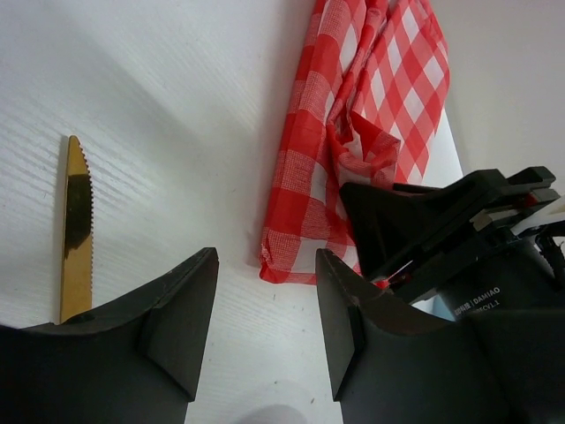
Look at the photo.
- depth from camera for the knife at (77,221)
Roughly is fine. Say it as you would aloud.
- Fifteen centimetres.
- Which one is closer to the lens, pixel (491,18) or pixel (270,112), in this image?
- Pixel (270,112).
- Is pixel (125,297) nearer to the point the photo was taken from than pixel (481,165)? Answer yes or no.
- Yes.
